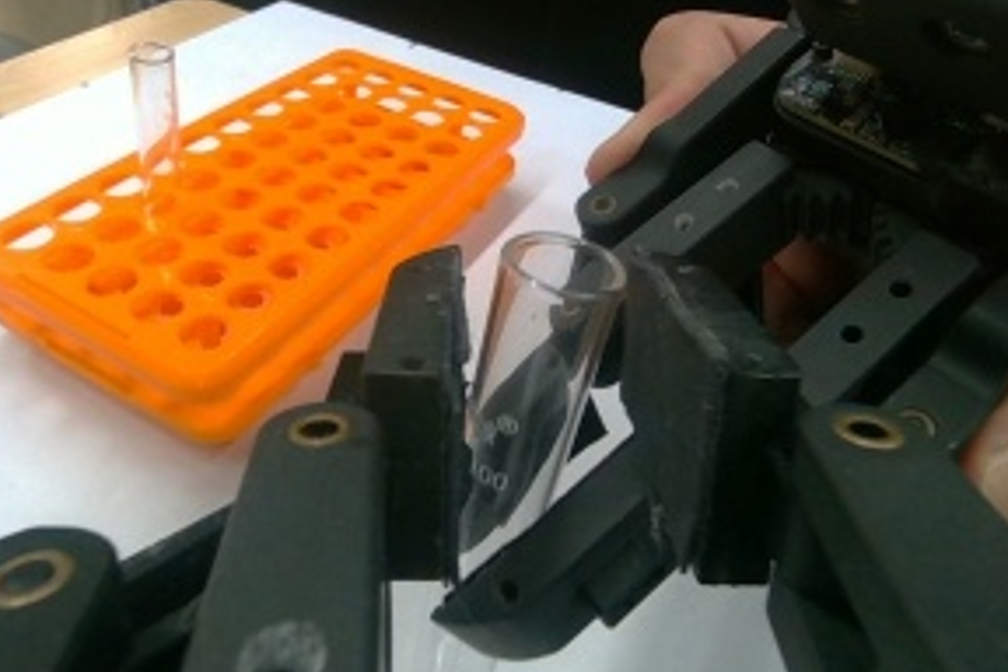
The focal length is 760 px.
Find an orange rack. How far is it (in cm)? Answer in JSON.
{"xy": [187, 281], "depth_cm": 28.2}
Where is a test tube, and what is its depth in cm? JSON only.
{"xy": [152, 57], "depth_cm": 26.3}
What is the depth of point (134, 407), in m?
0.29
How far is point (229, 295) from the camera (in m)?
0.27
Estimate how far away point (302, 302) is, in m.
0.28
